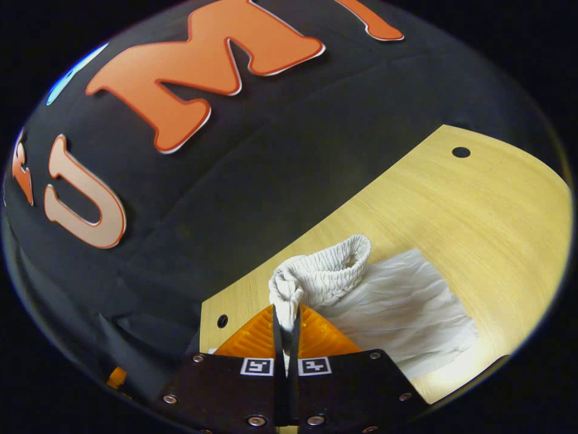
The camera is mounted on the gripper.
Q1. The spot at (176, 202) vs the spot at (333, 335), which is nearer the lens?
A1. spot at (333, 335)

Q2. Is the spot at (402, 237) further away from the camera than the spot at (316, 151)? (yes/no)
A2. No

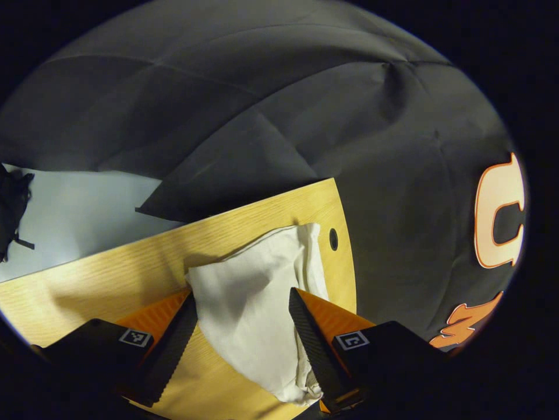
Q3. The spot at (388, 113) vs the spot at (180, 326), which is nearer the lens?
A3. spot at (180, 326)

Q4. Is the spot at (390, 297) further away from the camera than the spot at (267, 282)? (yes/no)
A4. Yes

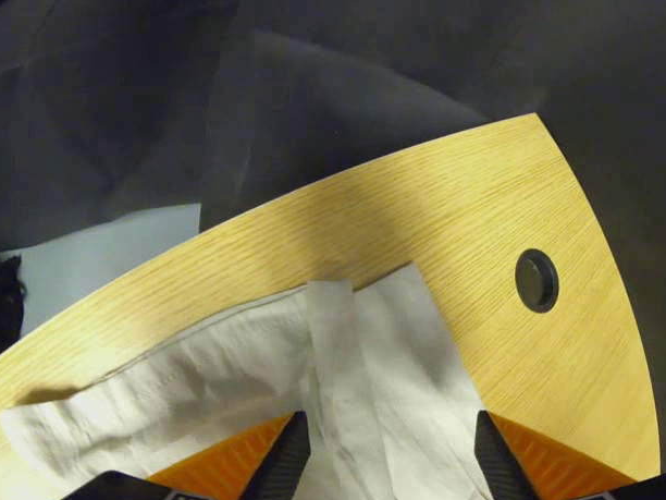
Q5. The trousers seen at (372, 400) vs the pale wooden bench seen at (459, 204), which is nearer the lens?
A5. trousers

Q6. Is the spot at (518, 360) further away from the camera than the spot at (291, 50)? (yes/no)
A6. No

